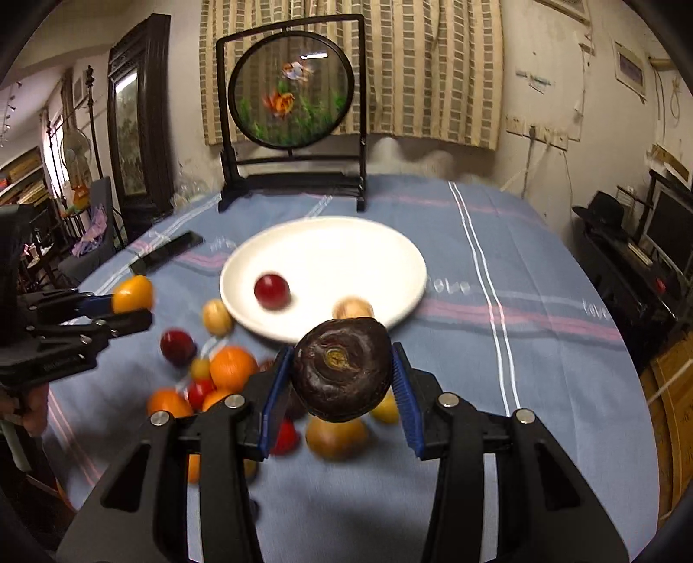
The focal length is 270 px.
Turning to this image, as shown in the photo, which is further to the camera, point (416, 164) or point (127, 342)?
point (416, 164)

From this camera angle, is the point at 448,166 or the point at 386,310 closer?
the point at 386,310

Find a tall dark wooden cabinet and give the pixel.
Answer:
(134, 116)

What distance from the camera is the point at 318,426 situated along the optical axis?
0.166 meters

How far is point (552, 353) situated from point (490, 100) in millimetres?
994

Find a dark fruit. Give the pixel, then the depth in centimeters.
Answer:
(341, 368), 10.0 centimeters

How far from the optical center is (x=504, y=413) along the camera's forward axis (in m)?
0.180

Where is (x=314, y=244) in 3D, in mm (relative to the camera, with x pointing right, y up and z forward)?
(-44, 58, 407)

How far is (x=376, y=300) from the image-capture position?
306mm

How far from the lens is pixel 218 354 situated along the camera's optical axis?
21.4cm

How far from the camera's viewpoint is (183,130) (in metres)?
1.217

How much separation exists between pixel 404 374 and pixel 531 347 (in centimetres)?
23.2

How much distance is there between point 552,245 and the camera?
15.85 inches

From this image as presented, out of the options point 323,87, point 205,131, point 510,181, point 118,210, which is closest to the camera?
point 323,87

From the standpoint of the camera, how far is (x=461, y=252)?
381 millimetres

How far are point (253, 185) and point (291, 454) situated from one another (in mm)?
609

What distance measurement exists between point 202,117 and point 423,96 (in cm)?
111.1

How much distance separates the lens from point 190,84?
101.8cm

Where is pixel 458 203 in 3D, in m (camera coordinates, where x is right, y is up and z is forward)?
(0.253, 0.174, 0.529)

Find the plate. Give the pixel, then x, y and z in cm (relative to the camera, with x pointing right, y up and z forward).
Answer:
(390, 242), at (6.7, 5.8, 37.5)

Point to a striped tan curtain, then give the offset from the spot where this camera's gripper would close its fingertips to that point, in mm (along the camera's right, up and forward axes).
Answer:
(433, 73), offset (363, 881, 654)
